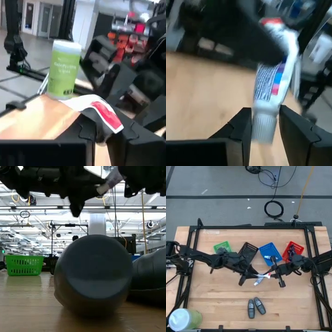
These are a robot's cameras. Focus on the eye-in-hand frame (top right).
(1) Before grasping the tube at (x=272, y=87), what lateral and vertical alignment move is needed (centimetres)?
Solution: Right: 0.4 centimeters, up: 1.7 centimeters.
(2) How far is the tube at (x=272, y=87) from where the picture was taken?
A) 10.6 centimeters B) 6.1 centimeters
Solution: A) 10.6 centimeters
